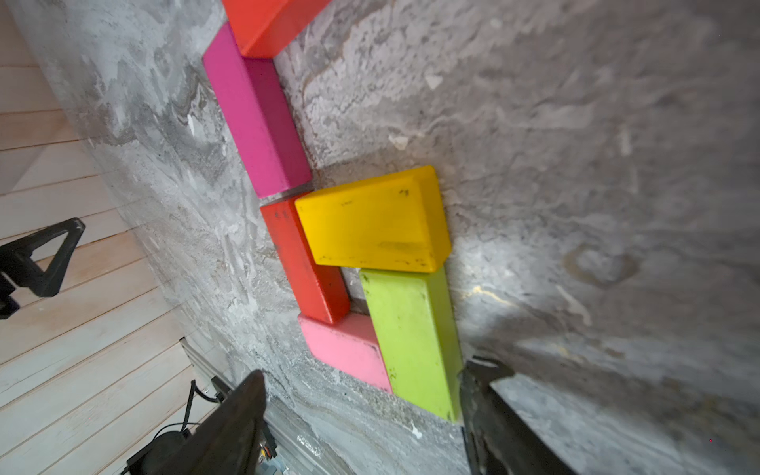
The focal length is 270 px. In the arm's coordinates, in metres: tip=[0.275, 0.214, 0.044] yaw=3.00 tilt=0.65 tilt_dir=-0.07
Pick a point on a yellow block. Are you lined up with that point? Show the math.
Yellow block: at (375, 222)
Going straight down, the gripper lands at: (397, 345)
Error right in the image ≈ -0.011 m
Error up in the image ≈ 0.050 m
Image right, in the arm's axes = (cos(yaw), sin(yaw)) = (cos(3.00), sin(3.00)) = (-0.990, 0.141)
Image up, in the arm's axes = (-sin(yaw), cos(yaw)) = (-0.141, -0.990)
Move = error right · image right + error up · image up = -0.011 · (-0.990, 0.141) + 0.050 · (-0.141, -0.990) = (0.004, -0.051) m
Goal = tip + move = (0.275, 0.214) + (0.004, -0.051) = (0.279, 0.163) m
Length of the move = √(0.004² + (-0.051)²) = 0.051 m
Lined up (within 0.02 m)? 0.051 ≥ 0.02, so no
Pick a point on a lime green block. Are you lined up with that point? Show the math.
Lime green block: at (410, 337)
Going straight down, the gripper lands at: (397, 345)
Error right in the image ≈ 0.006 m
Error up in the image ≈ 0.009 m
Image right, in the arm's axes = (cos(yaw), sin(yaw)) = (cos(3.00), sin(3.00)) = (-0.990, 0.141)
Image up, in the arm's axes = (-sin(yaw), cos(yaw)) = (-0.141, -0.990)
Move = error right · image right + error up · image up = 0.006 · (-0.990, 0.141) + 0.009 · (-0.141, -0.990) = (-0.007, -0.008) m
Goal = tip + move = (0.275, 0.214) + (-0.007, -0.008) = (0.268, 0.206) m
Length of the move = √((-0.007)² + (-0.008)²) = 0.011 m
Lined up (within 0.02 m)? 0.011 < 0.02, so yes
